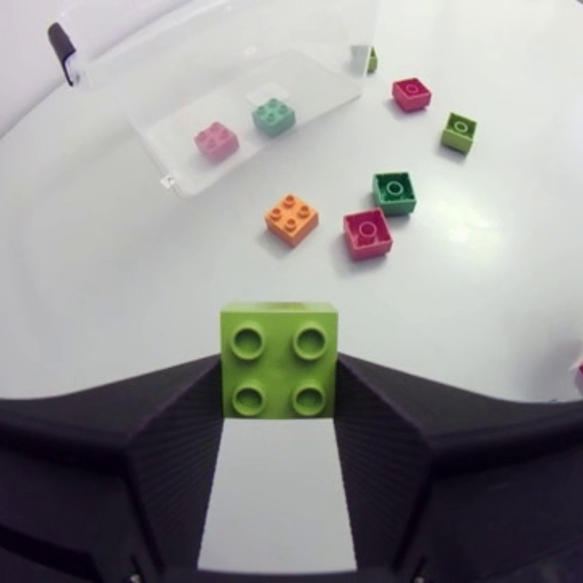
The z-distance from the camera to the lime brick @ (x=279, y=360) is 96 millimetres.
To grasp the lime brick @ (x=279, y=360), the gripper must open about 31 millimetres.
